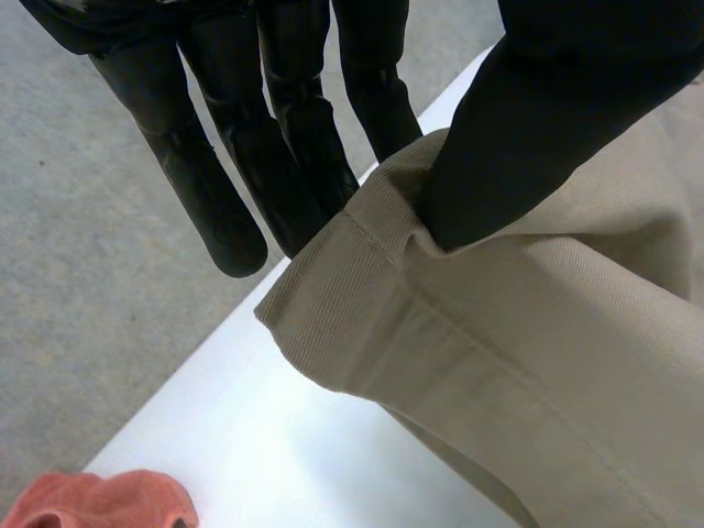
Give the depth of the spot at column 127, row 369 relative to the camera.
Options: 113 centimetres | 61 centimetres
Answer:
61 centimetres
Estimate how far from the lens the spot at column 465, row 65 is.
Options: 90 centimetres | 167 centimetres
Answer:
90 centimetres
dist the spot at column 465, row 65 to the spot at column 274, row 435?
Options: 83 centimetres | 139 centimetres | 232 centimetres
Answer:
83 centimetres
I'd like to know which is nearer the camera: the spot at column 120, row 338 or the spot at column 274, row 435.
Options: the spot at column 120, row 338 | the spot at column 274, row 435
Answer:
the spot at column 274, row 435
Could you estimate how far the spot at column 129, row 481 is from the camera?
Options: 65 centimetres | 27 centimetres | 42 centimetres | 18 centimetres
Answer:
42 centimetres
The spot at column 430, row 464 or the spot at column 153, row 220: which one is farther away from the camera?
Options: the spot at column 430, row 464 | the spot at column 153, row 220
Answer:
the spot at column 153, row 220
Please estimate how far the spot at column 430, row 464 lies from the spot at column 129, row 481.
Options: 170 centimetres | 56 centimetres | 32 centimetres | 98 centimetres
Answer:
32 centimetres
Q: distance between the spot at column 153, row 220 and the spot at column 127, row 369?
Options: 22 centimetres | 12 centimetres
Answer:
22 centimetres
